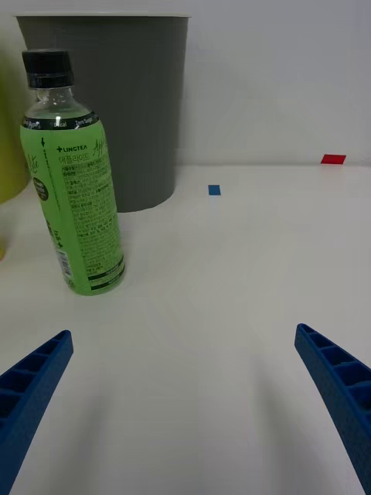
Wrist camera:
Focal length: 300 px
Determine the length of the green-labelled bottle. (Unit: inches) 8.1 in
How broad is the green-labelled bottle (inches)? 2.4 in
